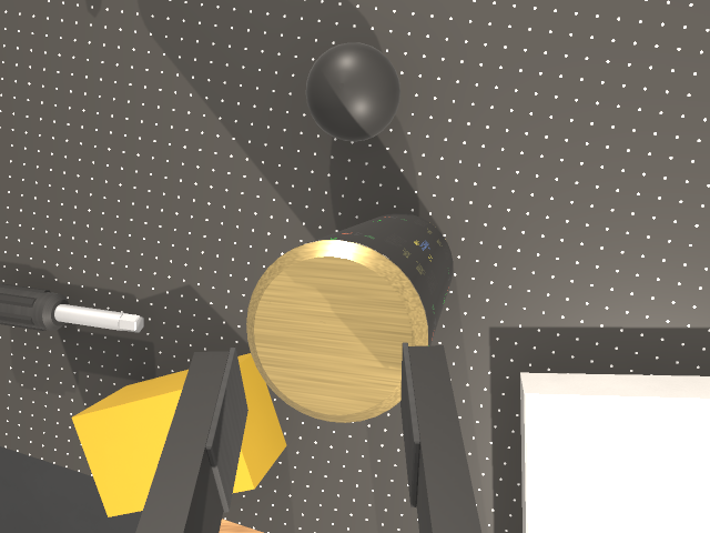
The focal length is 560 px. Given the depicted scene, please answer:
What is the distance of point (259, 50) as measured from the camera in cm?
28.3

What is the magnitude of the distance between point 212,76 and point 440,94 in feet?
0.388

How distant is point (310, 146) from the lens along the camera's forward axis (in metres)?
0.285

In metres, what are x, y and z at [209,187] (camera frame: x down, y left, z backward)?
(-0.042, 0.078, -0.300)

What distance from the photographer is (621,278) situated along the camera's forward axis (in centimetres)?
26.1

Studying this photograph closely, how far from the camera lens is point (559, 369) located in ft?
0.899

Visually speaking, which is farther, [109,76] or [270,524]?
[270,524]

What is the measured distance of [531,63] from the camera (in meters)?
0.256

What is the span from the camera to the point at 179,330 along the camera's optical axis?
318mm

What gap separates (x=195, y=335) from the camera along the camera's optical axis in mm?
316

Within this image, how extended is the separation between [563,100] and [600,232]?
2.48 inches

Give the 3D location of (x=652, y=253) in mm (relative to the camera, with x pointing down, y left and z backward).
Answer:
(-6, -136, -257)

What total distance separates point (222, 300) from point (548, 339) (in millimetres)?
172

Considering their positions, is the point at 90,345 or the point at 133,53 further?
the point at 90,345

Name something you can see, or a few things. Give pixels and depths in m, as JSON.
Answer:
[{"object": "screwdriver", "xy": [57, 311], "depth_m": 0.315}, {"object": "can", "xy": [348, 315], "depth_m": 0.152}, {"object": "block", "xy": [142, 428], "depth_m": 0.279}]

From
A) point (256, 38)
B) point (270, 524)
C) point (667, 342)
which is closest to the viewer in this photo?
point (667, 342)

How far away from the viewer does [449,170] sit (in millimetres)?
271

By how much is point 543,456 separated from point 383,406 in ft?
0.431
